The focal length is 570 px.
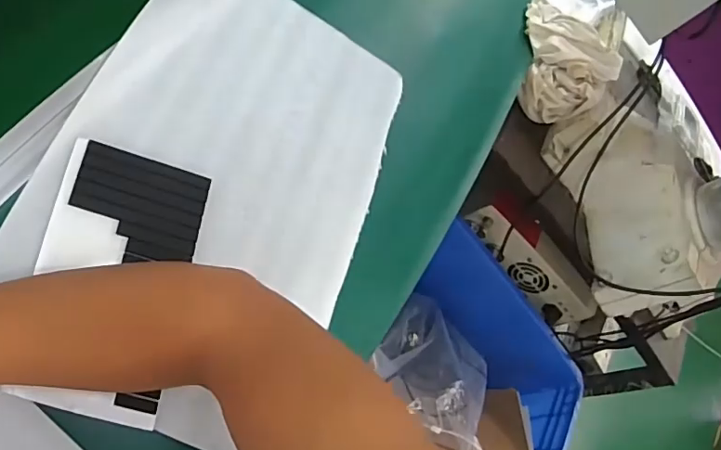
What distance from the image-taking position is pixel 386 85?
0.572 m

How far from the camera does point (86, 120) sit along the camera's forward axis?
15.53 inches

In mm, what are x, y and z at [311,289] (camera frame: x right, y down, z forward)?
(-39, 52, 458)

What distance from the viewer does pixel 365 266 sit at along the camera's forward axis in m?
0.493

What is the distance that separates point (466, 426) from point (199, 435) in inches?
16.65

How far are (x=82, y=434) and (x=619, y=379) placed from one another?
0.927 m

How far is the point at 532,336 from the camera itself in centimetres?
94.2

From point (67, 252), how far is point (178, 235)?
8.4 centimetres

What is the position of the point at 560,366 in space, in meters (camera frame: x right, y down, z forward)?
(0.373, 0.245, 0.966)

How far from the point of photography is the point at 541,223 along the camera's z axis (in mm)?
782

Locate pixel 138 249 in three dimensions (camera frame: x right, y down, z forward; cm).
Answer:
(-16.1, 1.9, 39.4)

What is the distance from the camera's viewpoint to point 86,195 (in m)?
0.382

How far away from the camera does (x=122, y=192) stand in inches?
15.63

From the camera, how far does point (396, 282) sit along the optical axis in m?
0.505

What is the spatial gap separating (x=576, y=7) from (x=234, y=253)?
74.1 centimetres

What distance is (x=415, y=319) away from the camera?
871 mm

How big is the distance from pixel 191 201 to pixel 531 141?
52.2 centimetres
